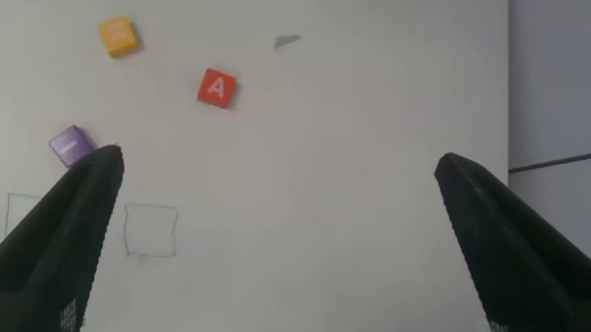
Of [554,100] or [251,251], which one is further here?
[554,100]

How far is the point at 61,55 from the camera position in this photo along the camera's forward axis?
0.40 metres

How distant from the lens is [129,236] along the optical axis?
15.37 inches

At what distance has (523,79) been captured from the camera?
19.05 inches

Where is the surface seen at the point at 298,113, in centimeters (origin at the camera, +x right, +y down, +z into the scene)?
(0.2, -5.3, 43.8)

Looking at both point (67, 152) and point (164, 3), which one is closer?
point (67, 152)

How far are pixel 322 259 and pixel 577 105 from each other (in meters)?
0.27

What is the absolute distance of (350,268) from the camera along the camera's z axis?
1.406ft

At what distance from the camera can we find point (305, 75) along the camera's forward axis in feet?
1.46

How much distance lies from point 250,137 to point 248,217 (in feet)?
0.26

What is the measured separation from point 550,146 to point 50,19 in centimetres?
50.9

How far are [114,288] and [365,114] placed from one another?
0.991ft

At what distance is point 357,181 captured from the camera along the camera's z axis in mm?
441

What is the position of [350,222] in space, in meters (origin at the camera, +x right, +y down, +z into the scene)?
(0.053, 0.057, 0.434)

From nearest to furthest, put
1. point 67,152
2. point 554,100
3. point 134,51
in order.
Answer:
point 67,152 → point 134,51 → point 554,100

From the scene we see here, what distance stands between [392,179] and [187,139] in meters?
0.21

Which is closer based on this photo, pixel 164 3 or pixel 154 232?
pixel 154 232

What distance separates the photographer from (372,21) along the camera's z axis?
1.528 feet

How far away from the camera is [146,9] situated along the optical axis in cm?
42.0

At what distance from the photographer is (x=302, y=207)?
42.7 cm

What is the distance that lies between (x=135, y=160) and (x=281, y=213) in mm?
152

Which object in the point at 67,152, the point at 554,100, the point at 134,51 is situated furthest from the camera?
the point at 554,100

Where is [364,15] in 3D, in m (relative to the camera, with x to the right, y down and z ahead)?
(0.071, -0.158, 0.465)
